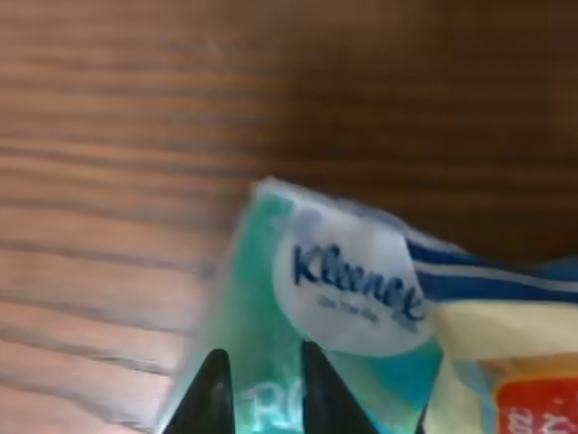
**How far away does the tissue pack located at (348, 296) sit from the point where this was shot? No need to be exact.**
In this image, the depth of the tissue pack located at (348, 296) is roughly 4in.

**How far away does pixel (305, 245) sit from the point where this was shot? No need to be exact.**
In this image, the depth of pixel (305, 245) is roughly 4in.

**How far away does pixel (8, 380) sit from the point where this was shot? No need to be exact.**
In this image, the depth of pixel (8, 380) is roughly 5in.

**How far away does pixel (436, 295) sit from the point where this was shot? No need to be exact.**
In this image, the depth of pixel (436, 295) is roughly 4in.

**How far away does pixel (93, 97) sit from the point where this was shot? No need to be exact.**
In this image, the depth of pixel (93, 97) is roughly 5in.

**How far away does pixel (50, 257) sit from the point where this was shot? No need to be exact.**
In this image, the depth of pixel (50, 257) is roughly 5in.

